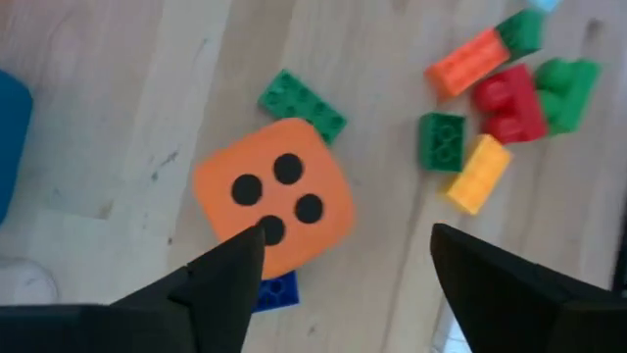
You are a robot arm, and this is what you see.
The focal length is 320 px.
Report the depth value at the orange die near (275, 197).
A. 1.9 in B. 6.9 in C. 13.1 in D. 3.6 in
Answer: B
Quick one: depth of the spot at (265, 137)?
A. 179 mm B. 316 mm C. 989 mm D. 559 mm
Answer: A
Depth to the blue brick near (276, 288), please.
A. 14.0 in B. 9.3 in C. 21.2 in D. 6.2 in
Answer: B
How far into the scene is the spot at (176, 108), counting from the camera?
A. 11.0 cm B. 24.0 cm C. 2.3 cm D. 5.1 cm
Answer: B
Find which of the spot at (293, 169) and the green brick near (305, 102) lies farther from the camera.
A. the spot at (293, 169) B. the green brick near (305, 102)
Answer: B
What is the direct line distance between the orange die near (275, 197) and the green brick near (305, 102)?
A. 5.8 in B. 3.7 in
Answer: B
